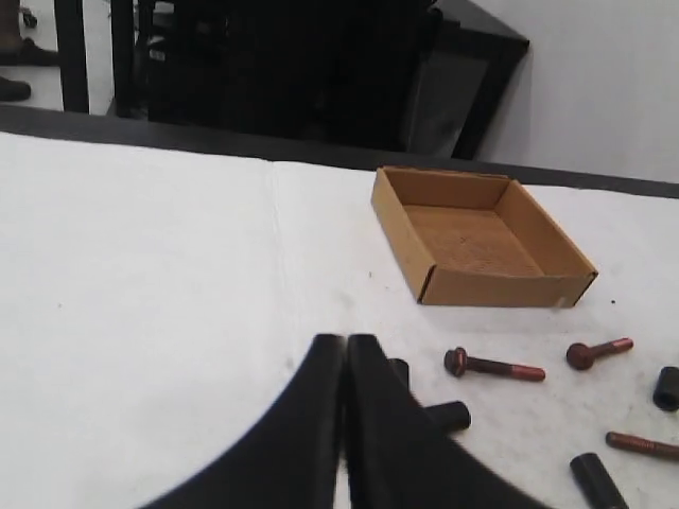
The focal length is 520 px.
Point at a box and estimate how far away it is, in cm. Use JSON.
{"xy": [500, 287], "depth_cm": 41.9}
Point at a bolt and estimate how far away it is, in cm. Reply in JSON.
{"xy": [493, 366], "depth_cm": 36.5}
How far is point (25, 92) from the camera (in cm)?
204.8
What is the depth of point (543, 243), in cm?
49.7
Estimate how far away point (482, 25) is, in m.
1.48
